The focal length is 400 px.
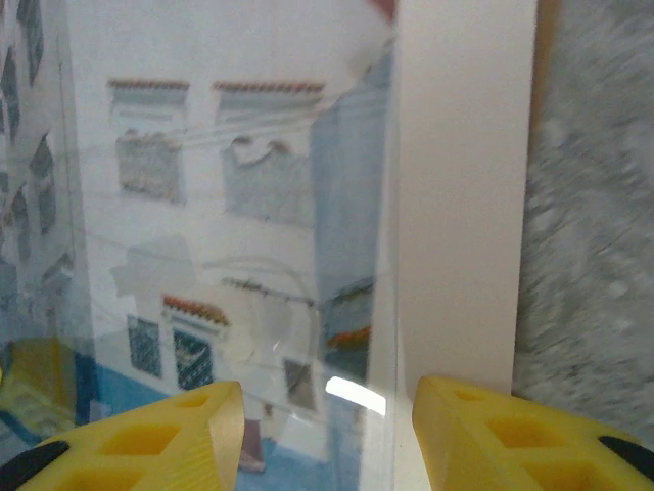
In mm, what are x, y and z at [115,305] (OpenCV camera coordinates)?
(-78, 22, 145)

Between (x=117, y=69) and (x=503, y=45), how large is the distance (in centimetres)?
11.6

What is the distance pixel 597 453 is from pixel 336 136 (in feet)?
0.256

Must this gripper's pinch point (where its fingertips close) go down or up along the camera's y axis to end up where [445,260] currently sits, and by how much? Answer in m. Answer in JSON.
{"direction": "up", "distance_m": 0.032}

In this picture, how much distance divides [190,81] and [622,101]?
105 mm

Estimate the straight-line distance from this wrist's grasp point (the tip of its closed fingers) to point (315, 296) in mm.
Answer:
25

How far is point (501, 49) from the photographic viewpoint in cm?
7.8

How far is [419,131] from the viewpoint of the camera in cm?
8.7

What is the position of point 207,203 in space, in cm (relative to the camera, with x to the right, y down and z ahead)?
(-3.5, -1.3, 11.8)

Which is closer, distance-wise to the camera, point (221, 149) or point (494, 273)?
point (494, 273)

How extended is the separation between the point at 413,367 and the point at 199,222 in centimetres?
7.4

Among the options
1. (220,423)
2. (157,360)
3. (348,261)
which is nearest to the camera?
(220,423)

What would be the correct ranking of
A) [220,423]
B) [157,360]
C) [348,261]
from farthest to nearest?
[157,360] → [348,261] → [220,423]

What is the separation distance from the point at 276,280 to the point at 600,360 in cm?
7.6

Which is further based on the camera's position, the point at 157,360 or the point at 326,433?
the point at 157,360

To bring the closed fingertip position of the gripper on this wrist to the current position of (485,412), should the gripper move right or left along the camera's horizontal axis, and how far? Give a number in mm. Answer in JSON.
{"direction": "right", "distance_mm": 28}

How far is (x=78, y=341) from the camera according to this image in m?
0.160

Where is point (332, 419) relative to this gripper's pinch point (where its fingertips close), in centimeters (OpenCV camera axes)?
(0.0, 1.2, 1.4)

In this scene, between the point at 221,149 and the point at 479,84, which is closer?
the point at 479,84

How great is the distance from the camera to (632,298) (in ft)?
0.244

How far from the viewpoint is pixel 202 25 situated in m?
0.110

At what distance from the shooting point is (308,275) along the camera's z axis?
0.105 meters

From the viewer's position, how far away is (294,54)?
0.098m

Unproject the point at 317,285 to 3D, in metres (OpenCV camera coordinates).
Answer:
(-0.003, 0.010, 0.104)

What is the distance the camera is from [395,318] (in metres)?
0.095

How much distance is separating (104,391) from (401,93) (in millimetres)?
154

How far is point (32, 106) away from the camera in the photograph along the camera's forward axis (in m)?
0.153
